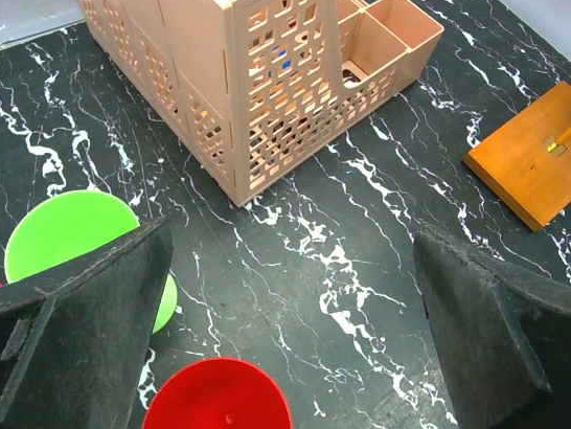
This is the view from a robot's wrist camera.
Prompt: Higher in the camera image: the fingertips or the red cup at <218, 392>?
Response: the fingertips

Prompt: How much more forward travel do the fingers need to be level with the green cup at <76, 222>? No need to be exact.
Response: 79 mm

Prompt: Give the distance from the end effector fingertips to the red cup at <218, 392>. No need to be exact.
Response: 203 mm

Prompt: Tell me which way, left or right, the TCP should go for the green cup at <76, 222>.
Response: left

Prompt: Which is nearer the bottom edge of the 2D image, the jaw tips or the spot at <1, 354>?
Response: the spot at <1, 354>

